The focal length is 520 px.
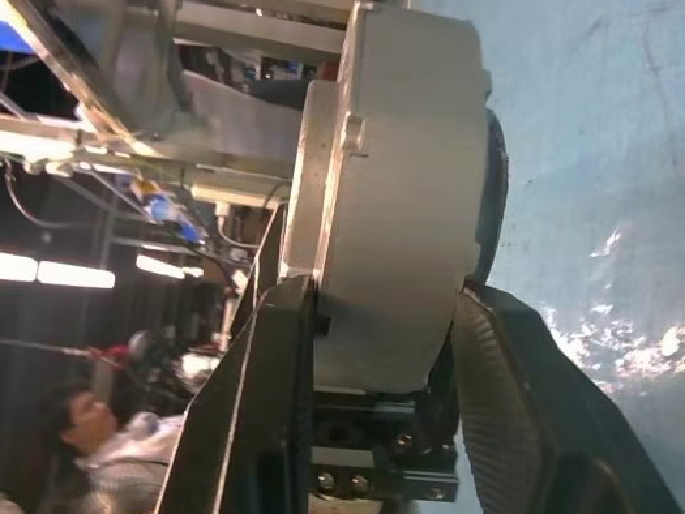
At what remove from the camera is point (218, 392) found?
6.8 cm

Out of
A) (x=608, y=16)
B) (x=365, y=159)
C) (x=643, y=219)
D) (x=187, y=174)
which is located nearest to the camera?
(x=365, y=159)

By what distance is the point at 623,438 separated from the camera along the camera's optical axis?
0.064 metres

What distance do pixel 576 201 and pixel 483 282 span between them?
16.2cm

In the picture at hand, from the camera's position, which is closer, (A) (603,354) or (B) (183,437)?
(B) (183,437)

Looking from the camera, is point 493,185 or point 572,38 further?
point 572,38

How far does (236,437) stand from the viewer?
0.204ft

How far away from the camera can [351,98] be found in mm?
89

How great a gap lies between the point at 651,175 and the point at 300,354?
177mm

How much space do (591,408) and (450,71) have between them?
0.061 meters

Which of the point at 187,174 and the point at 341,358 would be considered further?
the point at 187,174

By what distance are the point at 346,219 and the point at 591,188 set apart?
0.591 feet

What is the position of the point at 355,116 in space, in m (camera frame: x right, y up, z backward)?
(0.002, 0.024, -0.087)

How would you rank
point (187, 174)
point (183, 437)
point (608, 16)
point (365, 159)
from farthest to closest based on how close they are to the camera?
1. point (187, 174)
2. point (608, 16)
3. point (365, 159)
4. point (183, 437)

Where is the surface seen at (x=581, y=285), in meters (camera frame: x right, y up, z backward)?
(0.102, -0.012, -0.225)

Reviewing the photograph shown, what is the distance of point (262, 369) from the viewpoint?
0.229ft

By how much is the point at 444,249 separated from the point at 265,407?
0.040 meters

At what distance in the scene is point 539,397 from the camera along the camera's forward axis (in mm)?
67

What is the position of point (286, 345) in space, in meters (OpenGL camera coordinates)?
(-0.008, -0.012, -0.073)

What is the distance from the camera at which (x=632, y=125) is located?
209 mm

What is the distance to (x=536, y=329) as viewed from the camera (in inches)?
3.05

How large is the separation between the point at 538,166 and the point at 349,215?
21.9cm

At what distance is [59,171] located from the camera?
29.54 inches
